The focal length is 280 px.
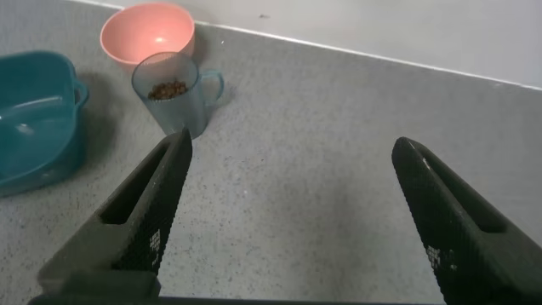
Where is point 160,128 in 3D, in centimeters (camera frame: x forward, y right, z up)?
(44.0, -17.7, 3.9)

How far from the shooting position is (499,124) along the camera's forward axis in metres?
0.467

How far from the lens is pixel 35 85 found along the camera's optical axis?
16.98 inches

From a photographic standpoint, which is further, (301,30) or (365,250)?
(301,30)

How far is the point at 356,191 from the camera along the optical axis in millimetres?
395

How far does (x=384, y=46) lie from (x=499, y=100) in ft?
0.738

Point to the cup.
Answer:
(172,93)

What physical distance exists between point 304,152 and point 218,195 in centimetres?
14.4

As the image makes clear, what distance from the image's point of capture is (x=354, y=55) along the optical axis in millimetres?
540

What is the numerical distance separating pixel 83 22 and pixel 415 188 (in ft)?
2.279

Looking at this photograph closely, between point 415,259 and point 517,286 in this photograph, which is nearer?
point 517,286

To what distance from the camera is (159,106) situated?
34.0 centimetres

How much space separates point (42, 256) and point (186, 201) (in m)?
0.184

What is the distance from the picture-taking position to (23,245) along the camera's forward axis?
34.3 centimetres

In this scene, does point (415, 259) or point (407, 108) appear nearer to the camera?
point (415, 259)

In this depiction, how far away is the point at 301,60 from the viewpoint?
52.5 cm

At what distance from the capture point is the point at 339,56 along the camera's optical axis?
536 millimetres

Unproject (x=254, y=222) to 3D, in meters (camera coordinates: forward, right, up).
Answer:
(0.368, -0.021, -0.094)
